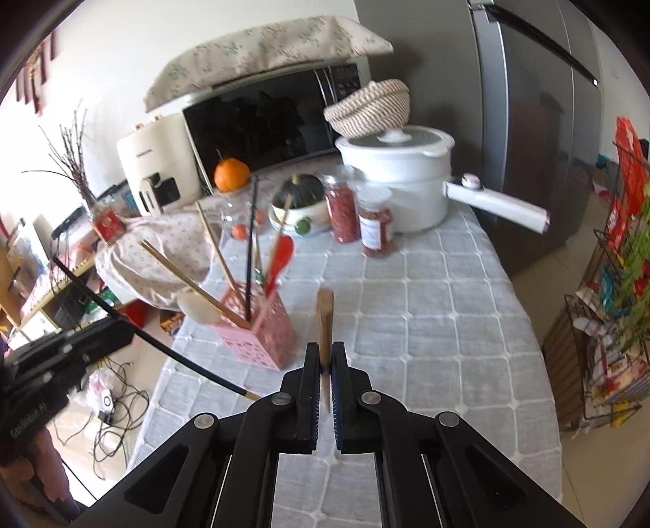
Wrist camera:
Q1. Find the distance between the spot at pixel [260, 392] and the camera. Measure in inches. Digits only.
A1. 12

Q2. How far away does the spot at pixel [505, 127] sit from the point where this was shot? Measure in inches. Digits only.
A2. 13

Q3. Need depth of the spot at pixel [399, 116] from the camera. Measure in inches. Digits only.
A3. 14

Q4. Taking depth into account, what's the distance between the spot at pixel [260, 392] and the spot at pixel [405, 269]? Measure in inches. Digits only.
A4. 12

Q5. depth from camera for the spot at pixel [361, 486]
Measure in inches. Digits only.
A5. 8

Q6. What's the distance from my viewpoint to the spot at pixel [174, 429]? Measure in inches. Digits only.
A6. 11

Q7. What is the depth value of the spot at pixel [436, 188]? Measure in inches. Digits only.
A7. 16

